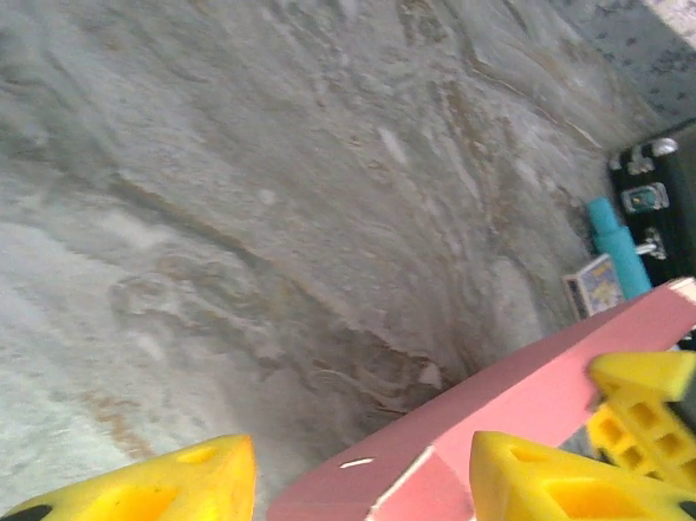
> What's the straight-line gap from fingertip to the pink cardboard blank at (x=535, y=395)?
4.7 inches
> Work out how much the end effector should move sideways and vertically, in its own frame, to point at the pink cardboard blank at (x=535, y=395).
right 2.8 inches and down 2.0 inches
